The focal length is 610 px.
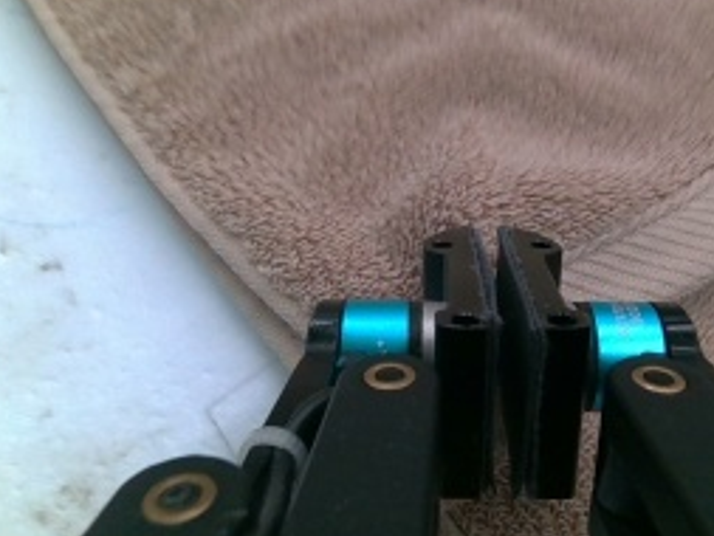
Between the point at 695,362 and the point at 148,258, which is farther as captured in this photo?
the point at 148,258

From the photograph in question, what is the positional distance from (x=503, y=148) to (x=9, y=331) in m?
0.12

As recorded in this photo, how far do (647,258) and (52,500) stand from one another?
12.6cm

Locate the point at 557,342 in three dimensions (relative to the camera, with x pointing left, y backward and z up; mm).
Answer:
(-26, -76, -10)

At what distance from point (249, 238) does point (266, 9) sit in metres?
0.09

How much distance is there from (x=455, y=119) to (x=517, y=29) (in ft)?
0.13

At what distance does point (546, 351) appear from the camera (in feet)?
0.25

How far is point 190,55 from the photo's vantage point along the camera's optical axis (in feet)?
0.57

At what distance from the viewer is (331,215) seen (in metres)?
0.14

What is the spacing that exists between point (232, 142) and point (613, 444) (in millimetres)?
116

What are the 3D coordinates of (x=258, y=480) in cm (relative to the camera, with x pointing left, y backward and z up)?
(1.0, -6.4, -2.1)

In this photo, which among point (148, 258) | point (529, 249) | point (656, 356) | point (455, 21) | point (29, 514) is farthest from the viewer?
point (455, 21)

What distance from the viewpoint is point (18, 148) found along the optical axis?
0.17 m

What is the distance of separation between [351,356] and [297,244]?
4.7 cm

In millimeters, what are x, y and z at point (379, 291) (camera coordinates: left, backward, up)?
(-5, -120, -5)

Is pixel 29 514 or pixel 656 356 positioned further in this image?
pixel 29 514

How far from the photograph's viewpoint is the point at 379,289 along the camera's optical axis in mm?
121

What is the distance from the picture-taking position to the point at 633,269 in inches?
4.76

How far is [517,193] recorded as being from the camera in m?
0.13

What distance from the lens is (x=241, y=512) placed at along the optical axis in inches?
2.29

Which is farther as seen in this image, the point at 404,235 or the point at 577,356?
the point at 404,235

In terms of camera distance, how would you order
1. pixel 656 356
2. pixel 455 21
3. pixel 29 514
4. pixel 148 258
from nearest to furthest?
pixel 656 356 < pixel 29 514 < pixel 148 258 < pixel 455 21

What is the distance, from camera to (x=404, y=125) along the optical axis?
0.16 metres
